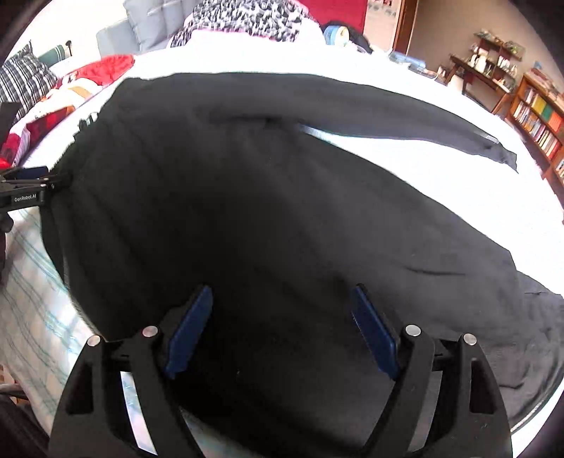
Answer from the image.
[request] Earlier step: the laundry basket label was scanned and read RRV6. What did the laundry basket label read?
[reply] RRV6
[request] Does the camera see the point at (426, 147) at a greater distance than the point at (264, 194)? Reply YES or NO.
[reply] YES
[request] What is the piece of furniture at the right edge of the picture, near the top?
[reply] A wooden bookshelf with books
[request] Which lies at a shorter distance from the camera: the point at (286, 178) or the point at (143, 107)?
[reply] From the camera's viewpoint, the closer of the point at (286, 178) and the point at (143, 107) is the point at (286, 178).
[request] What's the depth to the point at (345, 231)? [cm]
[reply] The point at (345, 231) appears at a camera distance of 14.5 cm.
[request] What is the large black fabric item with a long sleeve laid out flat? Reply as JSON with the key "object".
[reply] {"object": "long-sleeved garment"}
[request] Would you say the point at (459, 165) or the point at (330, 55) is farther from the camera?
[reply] Measured from the camera, the farther of the point at (459, 165) and the point at (330, 55) is the point at (330, 55).
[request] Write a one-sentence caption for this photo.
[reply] A robot gripper reaches toward a black garment spread out on a bed.
